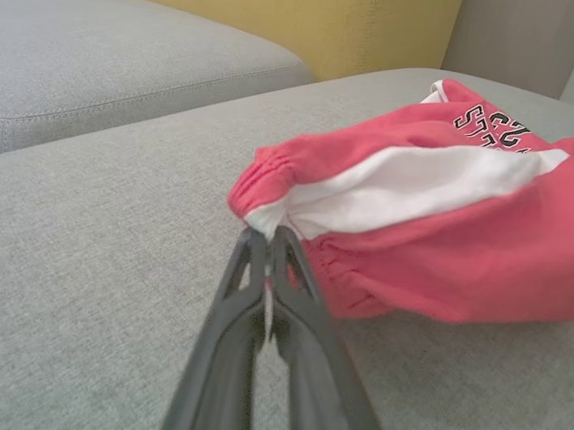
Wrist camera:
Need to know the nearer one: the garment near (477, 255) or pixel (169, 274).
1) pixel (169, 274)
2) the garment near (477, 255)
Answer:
2
